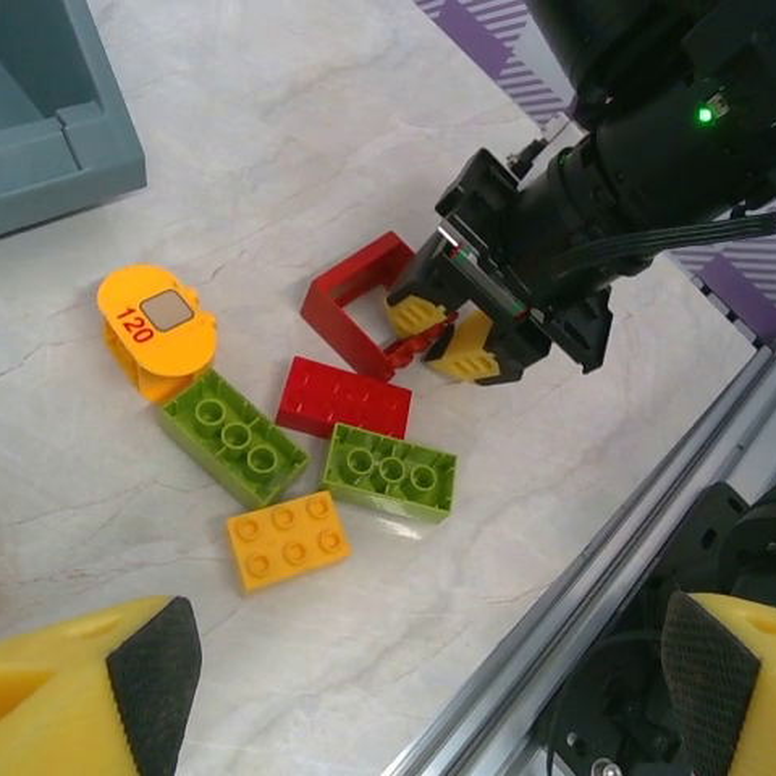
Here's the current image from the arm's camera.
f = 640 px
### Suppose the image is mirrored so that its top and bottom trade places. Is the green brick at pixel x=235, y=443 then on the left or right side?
left

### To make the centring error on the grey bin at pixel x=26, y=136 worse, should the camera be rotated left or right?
right

